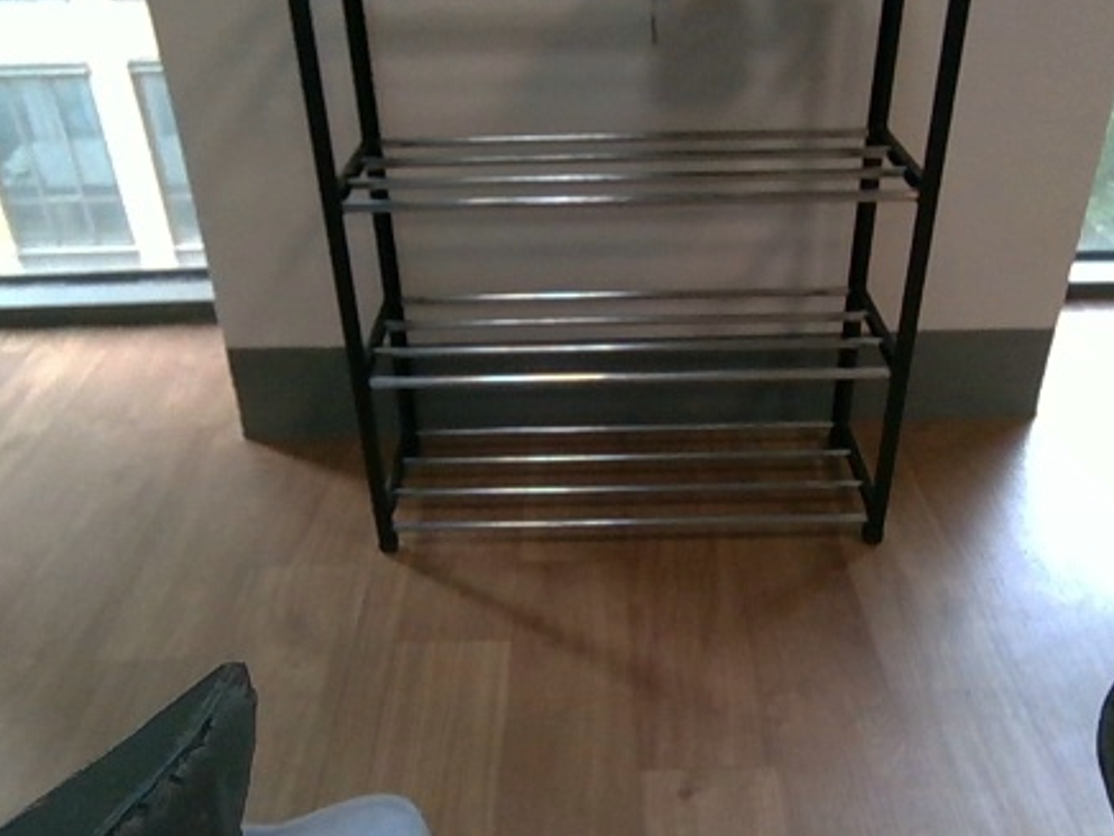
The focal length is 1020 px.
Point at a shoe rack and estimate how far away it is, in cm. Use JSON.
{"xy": [775, 333], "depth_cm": 111.4}
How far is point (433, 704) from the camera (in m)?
0.816
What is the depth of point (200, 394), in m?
1.258
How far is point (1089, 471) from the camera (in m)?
1.082
